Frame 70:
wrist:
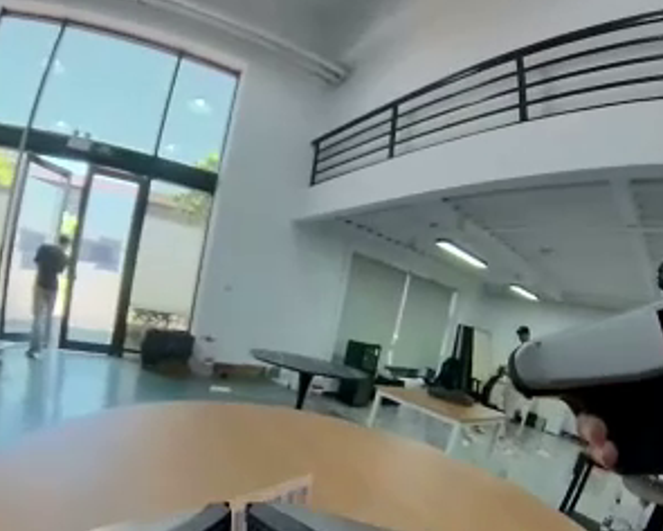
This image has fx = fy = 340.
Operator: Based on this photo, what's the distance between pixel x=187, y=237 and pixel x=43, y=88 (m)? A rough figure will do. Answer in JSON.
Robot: {"value_m": 2.6}
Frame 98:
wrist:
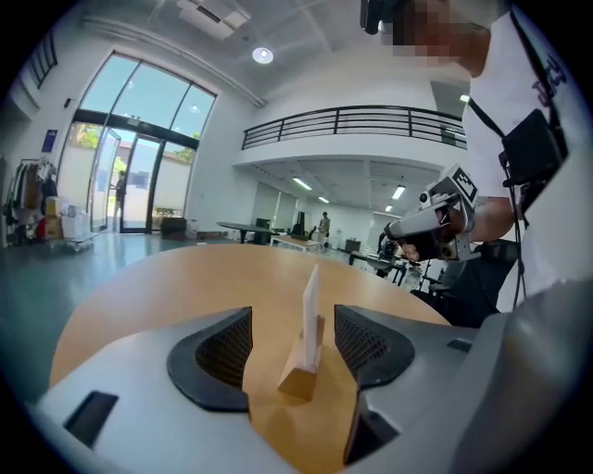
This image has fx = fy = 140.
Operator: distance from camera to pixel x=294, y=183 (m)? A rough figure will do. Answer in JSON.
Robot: {"value_m": 5.5}
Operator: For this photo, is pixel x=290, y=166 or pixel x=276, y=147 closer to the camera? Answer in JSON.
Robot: {"value": "pixel x=276, y=147"}
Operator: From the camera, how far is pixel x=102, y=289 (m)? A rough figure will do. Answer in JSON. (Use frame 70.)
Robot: {"value_m": 3.4}
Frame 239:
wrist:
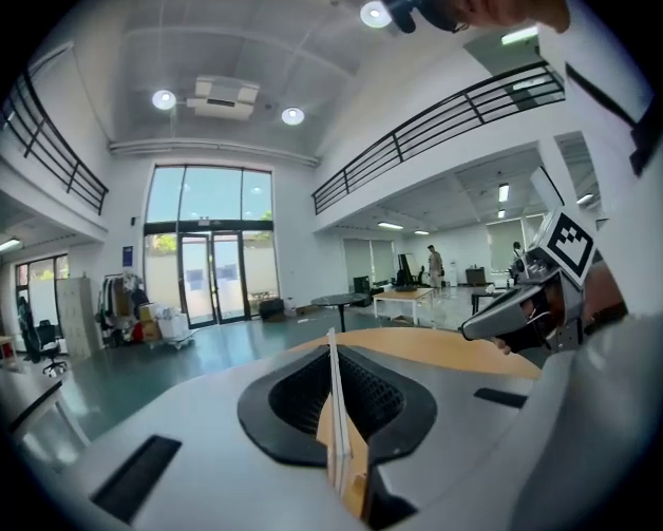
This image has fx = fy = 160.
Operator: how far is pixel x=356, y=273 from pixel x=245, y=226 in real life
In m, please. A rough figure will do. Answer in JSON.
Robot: {"value_m": 3.8}
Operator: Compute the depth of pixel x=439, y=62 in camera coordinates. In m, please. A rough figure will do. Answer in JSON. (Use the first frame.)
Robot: {"value_m": 3.6}
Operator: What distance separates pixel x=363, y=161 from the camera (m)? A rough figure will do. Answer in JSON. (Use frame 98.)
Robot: {"value_m": 2.6}
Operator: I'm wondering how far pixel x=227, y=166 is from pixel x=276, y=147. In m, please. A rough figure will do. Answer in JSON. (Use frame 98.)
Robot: {"value_m": 1.7}
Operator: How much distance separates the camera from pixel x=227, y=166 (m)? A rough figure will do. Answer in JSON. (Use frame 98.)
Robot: {"value_m": 3.6}
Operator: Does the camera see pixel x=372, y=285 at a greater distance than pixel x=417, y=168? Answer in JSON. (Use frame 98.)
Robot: {"value": false}
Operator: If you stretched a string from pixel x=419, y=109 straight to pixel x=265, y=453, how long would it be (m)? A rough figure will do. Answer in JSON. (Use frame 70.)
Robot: {"value_m": 3.8}
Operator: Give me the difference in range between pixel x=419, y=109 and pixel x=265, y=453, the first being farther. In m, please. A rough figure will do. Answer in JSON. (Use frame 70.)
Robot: {"value_m": 3.1}
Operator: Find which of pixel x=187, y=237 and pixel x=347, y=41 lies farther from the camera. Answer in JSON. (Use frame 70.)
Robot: {"value": "pixel x=347, y=41"}
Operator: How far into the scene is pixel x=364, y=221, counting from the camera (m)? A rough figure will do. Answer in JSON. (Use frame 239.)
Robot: {"value_m": 4.9}
